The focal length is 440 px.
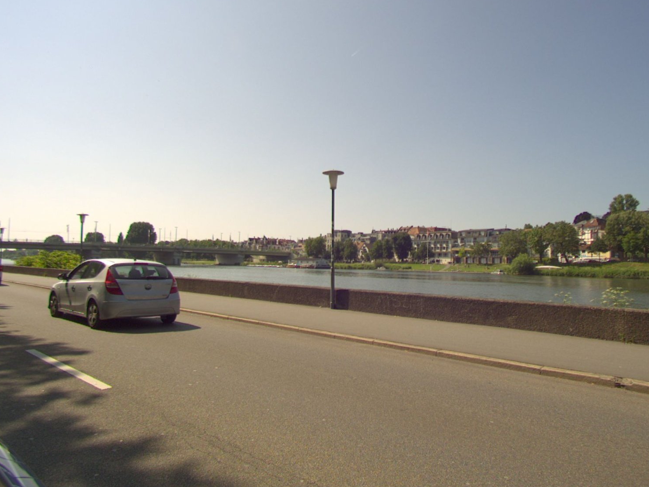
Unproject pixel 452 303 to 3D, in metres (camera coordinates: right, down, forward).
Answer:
(3.01, 1.37, 10.13)

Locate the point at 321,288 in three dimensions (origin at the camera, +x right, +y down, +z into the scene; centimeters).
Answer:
(-6, 134, 1346)

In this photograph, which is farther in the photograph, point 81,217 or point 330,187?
point 81,217

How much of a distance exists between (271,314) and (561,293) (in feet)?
23.5

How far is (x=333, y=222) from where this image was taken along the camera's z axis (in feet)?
42.1

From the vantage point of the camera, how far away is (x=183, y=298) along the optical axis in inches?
355

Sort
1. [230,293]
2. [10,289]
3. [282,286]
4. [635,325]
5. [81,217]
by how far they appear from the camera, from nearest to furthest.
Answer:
1. [635,325]
2. [282,286]
3. [230,293]
4. [10,289]
5. [81,217]

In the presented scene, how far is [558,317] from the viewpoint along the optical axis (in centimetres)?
844

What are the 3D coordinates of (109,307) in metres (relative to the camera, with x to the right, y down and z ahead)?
(-4.22, 1.21, 8.93)

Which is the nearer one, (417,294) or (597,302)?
(597,302)

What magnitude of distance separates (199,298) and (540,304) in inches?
279

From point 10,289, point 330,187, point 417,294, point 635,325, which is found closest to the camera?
point 635,325

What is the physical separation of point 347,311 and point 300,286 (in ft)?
8.10

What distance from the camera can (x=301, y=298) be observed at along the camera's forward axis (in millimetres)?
13714

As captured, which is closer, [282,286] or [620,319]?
[620,319]

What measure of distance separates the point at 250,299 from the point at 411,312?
6.68 m

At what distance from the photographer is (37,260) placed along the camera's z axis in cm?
4078

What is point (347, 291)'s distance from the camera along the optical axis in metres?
12.4

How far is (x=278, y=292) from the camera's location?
14553 mm

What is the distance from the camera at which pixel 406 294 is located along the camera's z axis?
1110cm

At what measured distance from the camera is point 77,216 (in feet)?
91.2

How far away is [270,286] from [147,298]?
657 cm

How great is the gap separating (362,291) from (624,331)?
6.32 m
